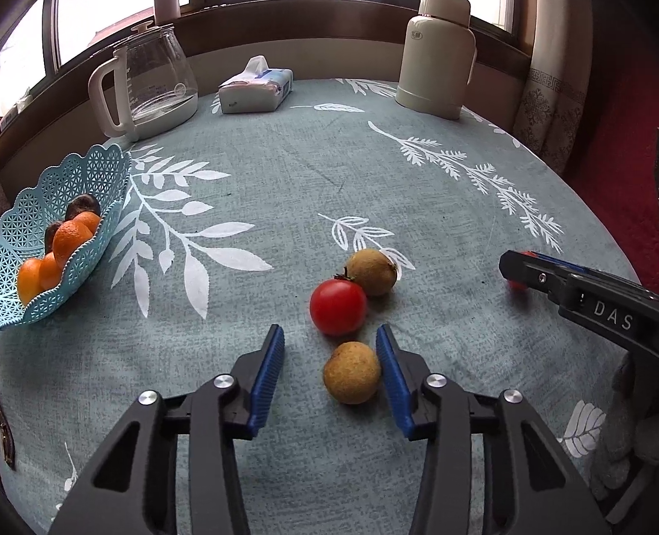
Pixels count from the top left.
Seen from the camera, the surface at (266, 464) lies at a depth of 3.5 inches.
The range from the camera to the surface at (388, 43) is 18.7 inches.
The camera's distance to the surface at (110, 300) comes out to 5.4 inches.
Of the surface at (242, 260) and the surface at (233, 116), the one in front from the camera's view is the surface at (242, 260).
